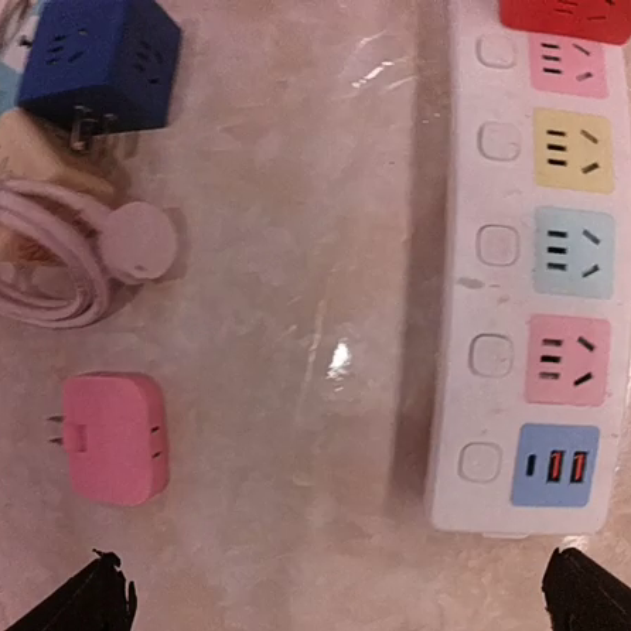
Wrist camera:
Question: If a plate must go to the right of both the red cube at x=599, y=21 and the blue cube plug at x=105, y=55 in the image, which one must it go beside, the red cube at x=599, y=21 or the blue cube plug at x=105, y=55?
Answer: the red cube

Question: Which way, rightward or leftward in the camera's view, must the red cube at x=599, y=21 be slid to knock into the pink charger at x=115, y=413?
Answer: leftward

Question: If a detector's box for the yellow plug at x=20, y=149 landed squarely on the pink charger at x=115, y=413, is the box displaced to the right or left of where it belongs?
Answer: right

